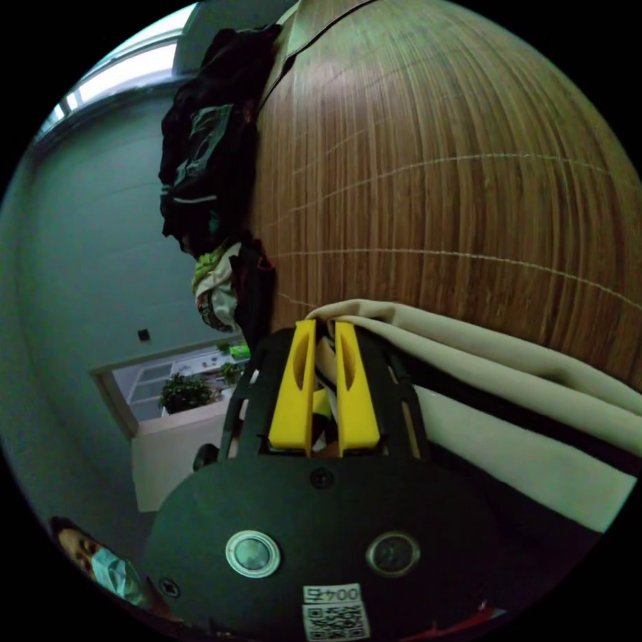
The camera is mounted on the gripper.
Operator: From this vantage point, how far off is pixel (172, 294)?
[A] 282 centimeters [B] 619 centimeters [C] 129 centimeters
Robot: [C]
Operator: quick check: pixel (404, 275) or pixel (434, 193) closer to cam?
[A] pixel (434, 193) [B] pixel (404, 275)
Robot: [A]
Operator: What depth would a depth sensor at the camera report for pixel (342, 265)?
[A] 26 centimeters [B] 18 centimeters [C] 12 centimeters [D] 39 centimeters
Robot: [B]
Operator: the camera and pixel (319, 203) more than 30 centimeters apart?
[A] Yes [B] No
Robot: [B]
